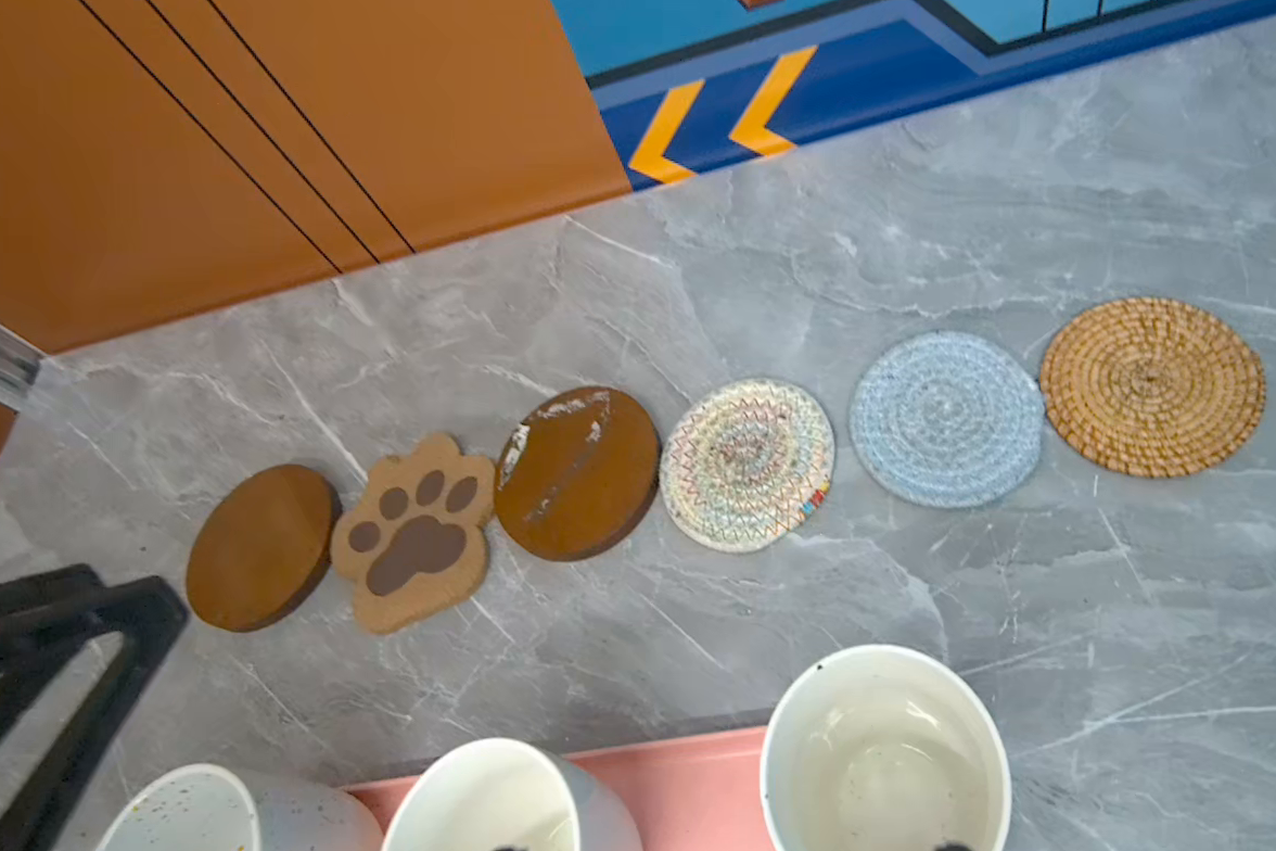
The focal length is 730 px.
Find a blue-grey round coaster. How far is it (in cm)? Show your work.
Position in the image: (944, 417)
Edge pixels: (851, 406), (1041, 432)
Span in pixels = sqrt((1041 - 851)^2 + (432 - 406)^2) = 192 px
Real span: about 10.3 cm
Distance = focal length * real span / span in pixels = 730 * 10.3 / 192 = 39.2 cm
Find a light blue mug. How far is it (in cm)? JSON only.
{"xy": [887, 778], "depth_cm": 33.4}
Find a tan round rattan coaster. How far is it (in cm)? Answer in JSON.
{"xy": [1153, 381], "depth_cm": 39.2}
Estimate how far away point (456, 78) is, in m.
0.515
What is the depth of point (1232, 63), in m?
0.483
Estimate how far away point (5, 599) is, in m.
0.215
